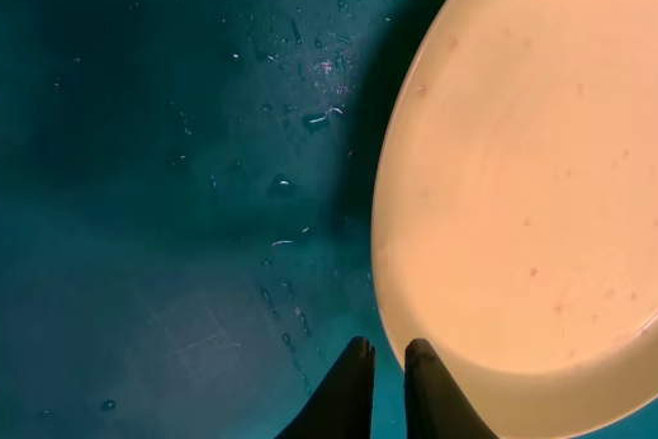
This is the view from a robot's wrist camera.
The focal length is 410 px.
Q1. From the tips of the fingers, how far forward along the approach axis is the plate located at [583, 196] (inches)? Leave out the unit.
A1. 2.5

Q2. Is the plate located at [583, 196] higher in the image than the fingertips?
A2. yes

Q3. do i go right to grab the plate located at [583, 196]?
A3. yes

